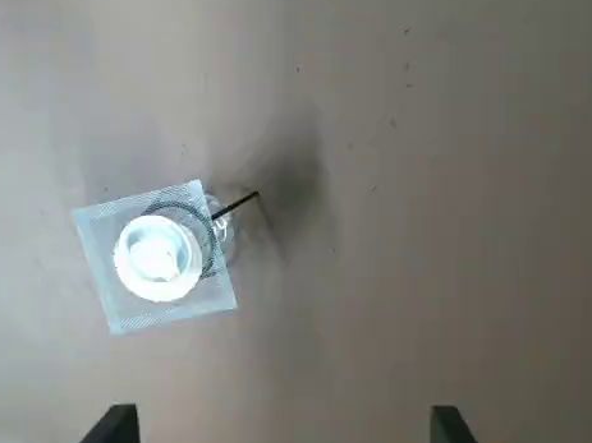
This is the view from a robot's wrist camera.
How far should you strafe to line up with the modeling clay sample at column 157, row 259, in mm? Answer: 141 to the left
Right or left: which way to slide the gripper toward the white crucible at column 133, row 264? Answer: left
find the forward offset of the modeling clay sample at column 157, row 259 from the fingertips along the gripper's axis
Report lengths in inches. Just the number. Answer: 12.1
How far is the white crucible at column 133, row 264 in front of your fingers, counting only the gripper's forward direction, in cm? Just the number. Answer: 30.9
